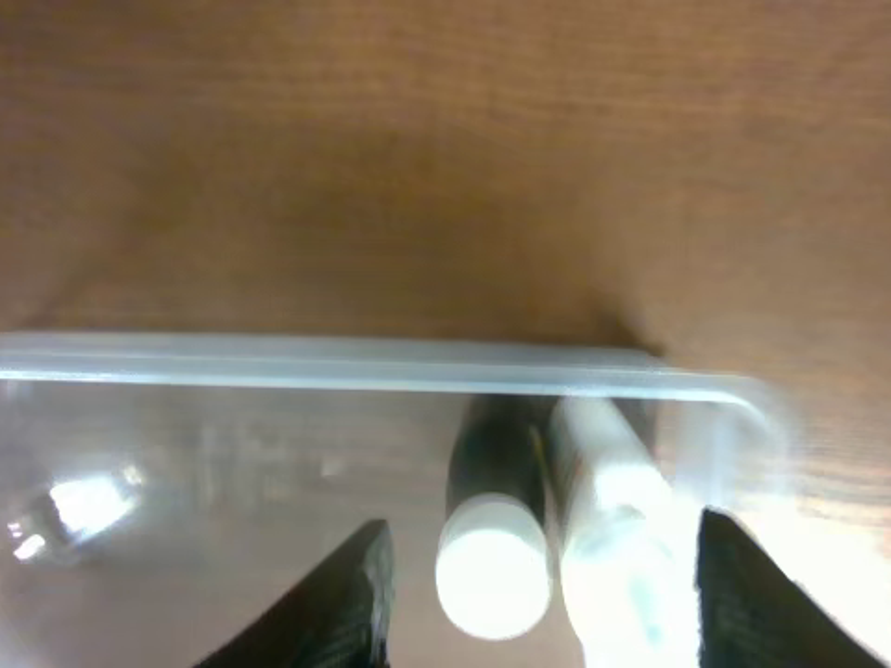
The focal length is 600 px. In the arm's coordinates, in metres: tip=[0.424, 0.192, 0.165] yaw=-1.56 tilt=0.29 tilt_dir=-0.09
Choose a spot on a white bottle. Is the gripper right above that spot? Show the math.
White bottle: pixel (628, 574)
Going straight down, the gripper lands at: (512, 358)
Gap right in the image ≈ 0.029 m
Gap up in the image ≈ -0.035 m
Image right, in the arm's axes = (cos(yaw), sin(yaw)) = (cos(-1.56), sin(-1.56)) = (0.011, -1.000)
Image up, in the arm's axes = (-sin(yaw), cos(yaw)) = (1.000, 0.011)
Move = gap right × image right + gap up × image up = 0.029 × (0.011, -1.000) + (-0.035) × (1.000, 0.011) = (-0.035, -0.029) m
Goal = tip + move = (0.424, 0.192) + (-0.035, -0.029) = (0.389, 0.163) m
Length of the move = √((-0.035)² + (-0.029)²) = 0.045 m
Lined up (within 0.02 m)? 0.045 ≥ 0.02, so no
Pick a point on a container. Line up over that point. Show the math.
Container: pixel (240, 444)
Going straight down, the gripper lands at: (512, 358)
Gap right in the image ≈ -0.122 m
Gap up in the image ≈ -0.040 m
Image right, in the arm's axes = (cos(yaw), sin(yaw)) = (cos(-1.56), sin(-1.56)) = (0.011, -1.000)
Image up, in the arm's axes = (-sin(yaw), cos(yaw)) = (1.000, 0.011)
Move = gap right × image right + gap up × image up = -0.122 × (0.011, -1.000) + (-0.040) × (1.000, 0.011) = (-0.041, 0.122) m
Goal = tip + move = (0.424, 0.192) + (-0.041, 0.122) = (0.383, 0.314) m
Length of the move = √((-0.041)² + 0.122²) = 0.129 m
Lined up before moving (within 0.02 m)? 0.129 ≥ 0.02, so no
